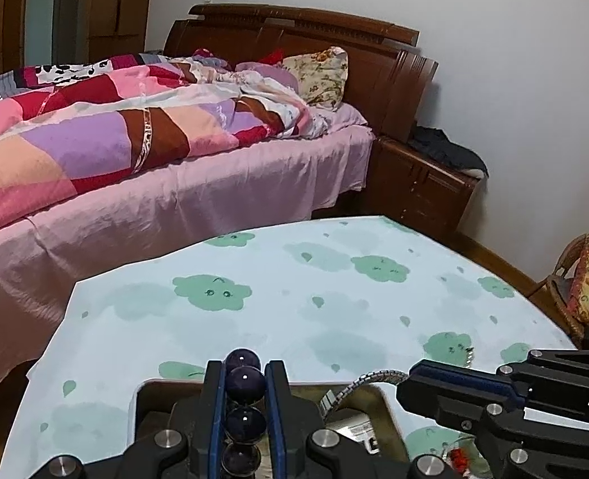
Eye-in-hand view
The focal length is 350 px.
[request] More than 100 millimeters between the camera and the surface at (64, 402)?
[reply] yep
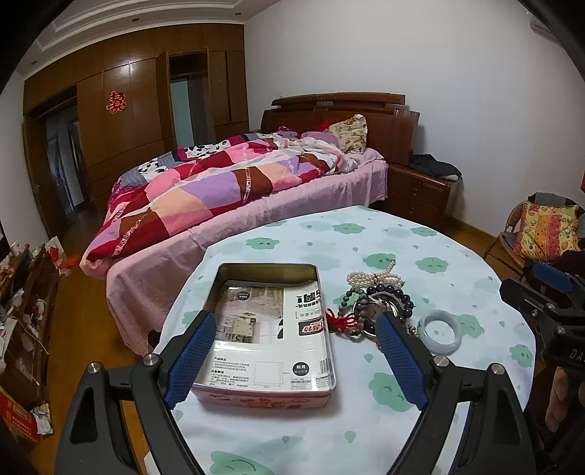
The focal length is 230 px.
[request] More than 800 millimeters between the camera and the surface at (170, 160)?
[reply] yep
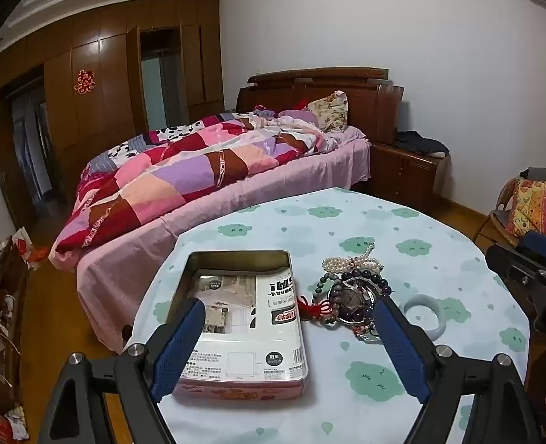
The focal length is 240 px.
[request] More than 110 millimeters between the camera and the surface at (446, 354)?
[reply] nope
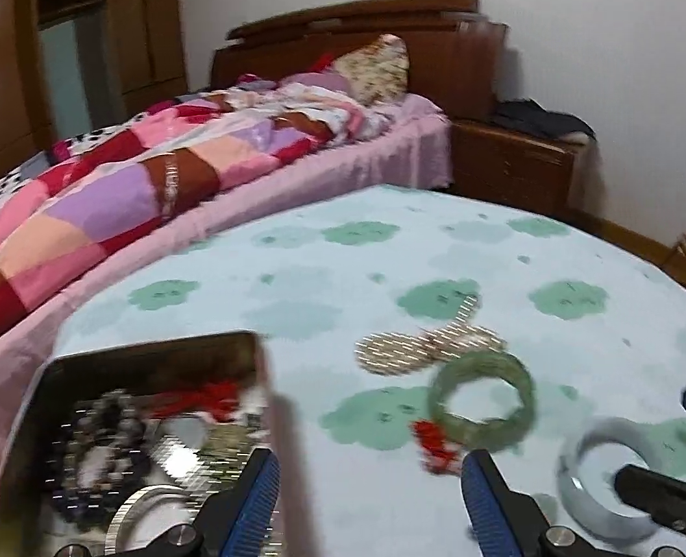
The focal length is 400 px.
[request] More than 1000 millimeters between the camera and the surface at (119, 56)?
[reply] yep
